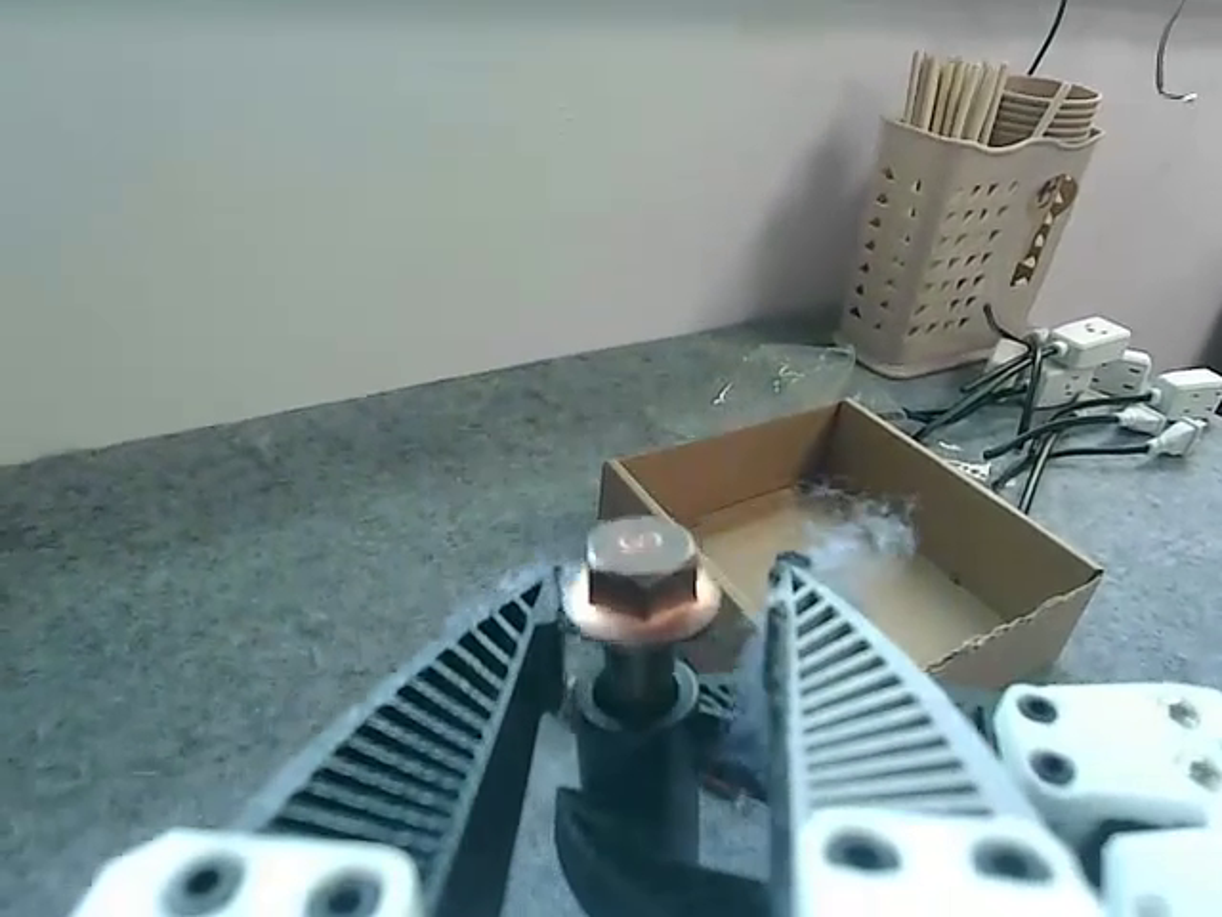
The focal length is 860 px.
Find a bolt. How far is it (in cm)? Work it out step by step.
Pixel: (642, 554)
Endpoints: (589, 568), (695, 568)
Apparent size = 695 - 589 = 106 px
True size: about 1.4 cm
Depth = focal length * true size / apparent size = 860 * 1.4 / 106 = 11.4 cm
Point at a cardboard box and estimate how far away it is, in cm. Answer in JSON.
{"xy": [986, 602], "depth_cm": 40.2}
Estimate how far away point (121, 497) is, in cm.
41.5
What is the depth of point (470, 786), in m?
0.09
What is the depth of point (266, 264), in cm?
44.8
